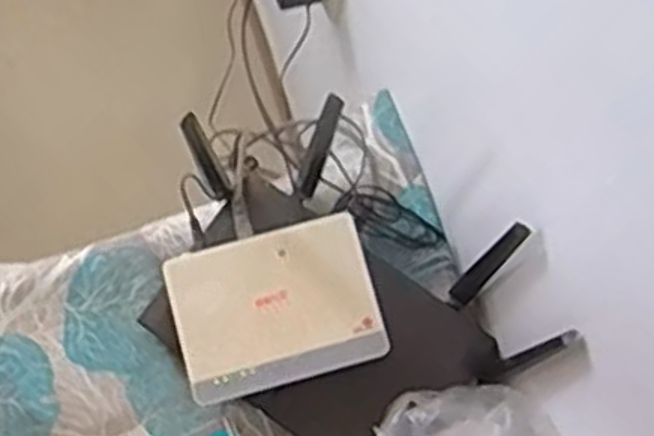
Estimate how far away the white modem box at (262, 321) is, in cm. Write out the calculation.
Endpoints: (177, 336), (372, 283)
True size ≈ 14.3 cm
Apparent size = sqrt((372 - 177)^2 + (336 - 283)^2) = 202 px
Focal length ≈ 920 px
Distance = focal length * true size / apparent size = 920 * 14.3 / 202 = 65.1 cm
